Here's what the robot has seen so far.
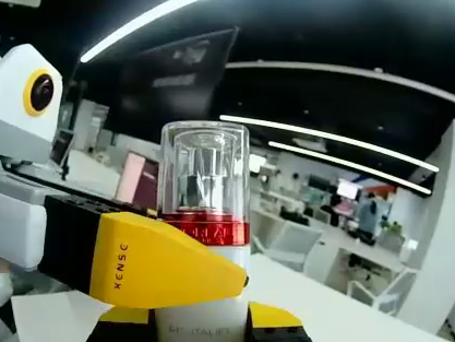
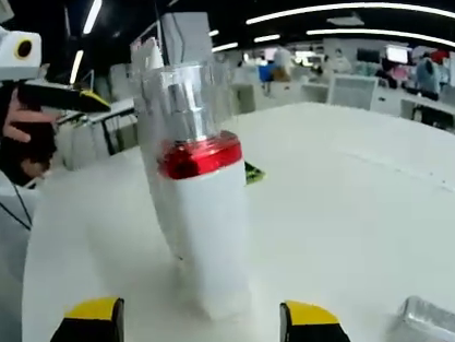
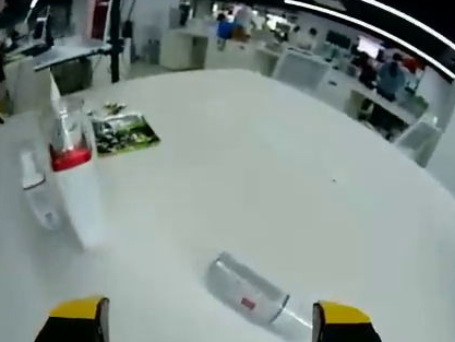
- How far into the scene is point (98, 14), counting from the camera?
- Point (98, 14) sits about 0.58 m away.
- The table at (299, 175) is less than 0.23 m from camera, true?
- no
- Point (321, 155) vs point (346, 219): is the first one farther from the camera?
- yes
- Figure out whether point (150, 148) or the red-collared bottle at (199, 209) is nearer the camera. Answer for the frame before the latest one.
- Pretty sure it's the red-collared bottle at (199, 209).
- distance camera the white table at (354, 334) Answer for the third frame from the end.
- 0.59 m.
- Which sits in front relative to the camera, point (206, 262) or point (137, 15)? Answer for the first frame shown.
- Point (206, 262) is the nearer one.
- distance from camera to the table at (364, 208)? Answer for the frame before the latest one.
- Roughly 0.25 m.
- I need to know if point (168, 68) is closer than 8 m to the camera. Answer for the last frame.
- yes
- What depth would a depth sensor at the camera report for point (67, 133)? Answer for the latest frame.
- 0.14 m, roughly.
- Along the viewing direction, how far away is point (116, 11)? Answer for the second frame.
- Around 3.17 m.
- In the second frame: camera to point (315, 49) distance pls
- Around 4.66 m.
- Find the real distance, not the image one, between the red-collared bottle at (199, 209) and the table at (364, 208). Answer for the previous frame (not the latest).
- Around 0.24 m, point to point.
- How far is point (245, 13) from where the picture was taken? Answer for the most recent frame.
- Roughly 3.75 m.
